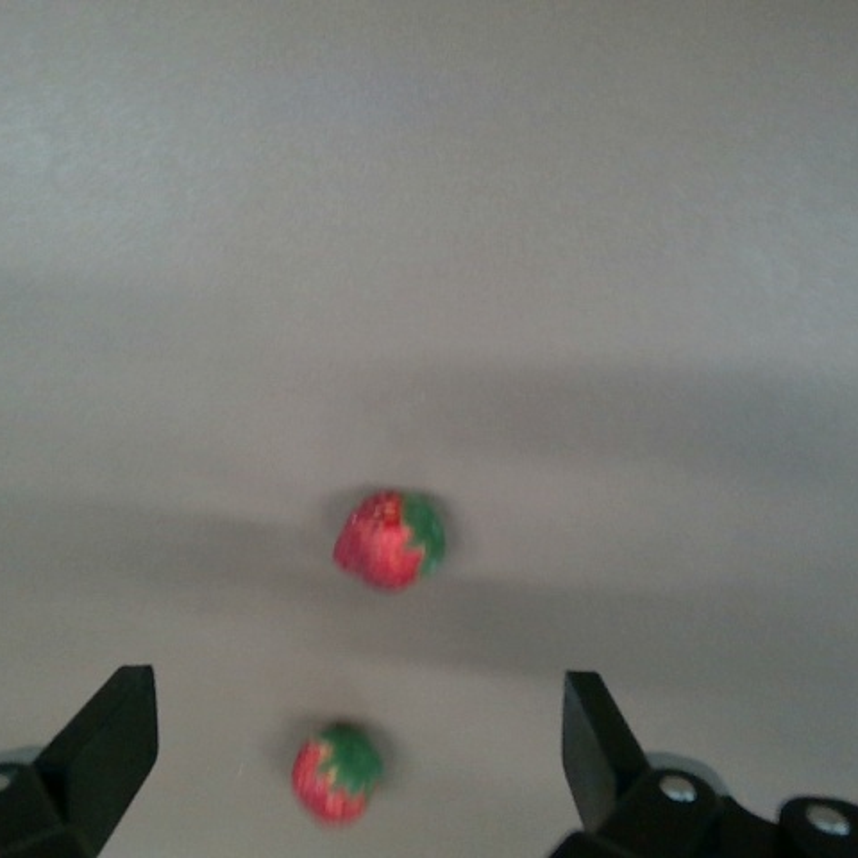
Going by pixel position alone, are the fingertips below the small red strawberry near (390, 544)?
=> Yes.
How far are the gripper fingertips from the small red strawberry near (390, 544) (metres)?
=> The small red strawberry near (390, 544) is 0.063 m away.
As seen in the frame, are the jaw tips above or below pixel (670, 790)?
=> The jaw tips appear above pixel (670, 790) in the frame.
